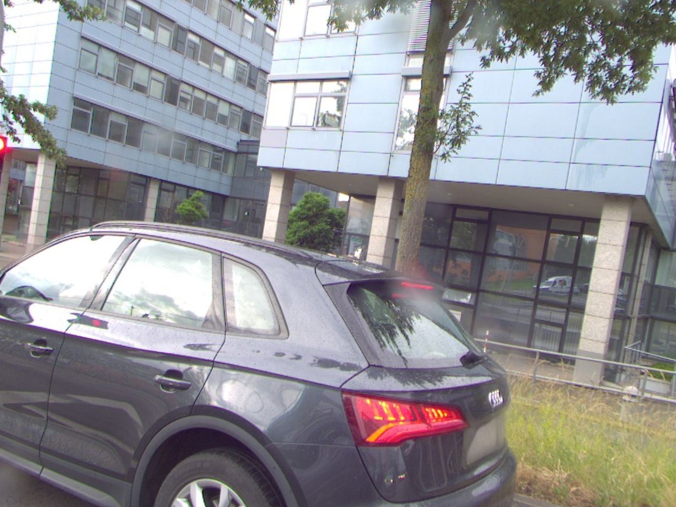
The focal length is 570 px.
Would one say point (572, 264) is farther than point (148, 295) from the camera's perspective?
Yes

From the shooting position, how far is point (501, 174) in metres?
17.7

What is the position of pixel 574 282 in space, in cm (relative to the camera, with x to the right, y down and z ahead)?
(916, 109, 2226)

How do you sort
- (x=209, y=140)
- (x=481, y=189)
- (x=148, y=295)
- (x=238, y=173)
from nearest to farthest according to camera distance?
(x=148, y=295), (x=481, y=189), (x=209, y=140), (x=238, y=173)

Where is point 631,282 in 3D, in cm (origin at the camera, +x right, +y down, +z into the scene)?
(1082, 105, 2123)

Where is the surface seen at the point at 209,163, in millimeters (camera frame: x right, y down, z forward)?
(-9538, -6449, 42465)

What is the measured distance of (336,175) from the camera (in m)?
21.8

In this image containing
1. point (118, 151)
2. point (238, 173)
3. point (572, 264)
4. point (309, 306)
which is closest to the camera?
point (309, 306)

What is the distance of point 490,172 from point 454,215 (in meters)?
7.29

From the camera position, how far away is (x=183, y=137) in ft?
134

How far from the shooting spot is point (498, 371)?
2663 mm

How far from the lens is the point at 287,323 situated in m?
2.40

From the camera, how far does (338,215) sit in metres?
31.6

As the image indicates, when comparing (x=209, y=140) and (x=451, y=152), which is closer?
(x=451, y=152)

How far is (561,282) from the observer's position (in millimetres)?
22532

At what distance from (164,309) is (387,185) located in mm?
17565

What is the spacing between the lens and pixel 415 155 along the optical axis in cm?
630

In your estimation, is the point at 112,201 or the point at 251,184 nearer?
the point at 112,201

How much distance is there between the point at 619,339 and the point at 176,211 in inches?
1027

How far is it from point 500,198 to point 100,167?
27400mm

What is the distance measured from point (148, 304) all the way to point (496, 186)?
16.1 metres

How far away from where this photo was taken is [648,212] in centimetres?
1847

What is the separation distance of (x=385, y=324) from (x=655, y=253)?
28062mm
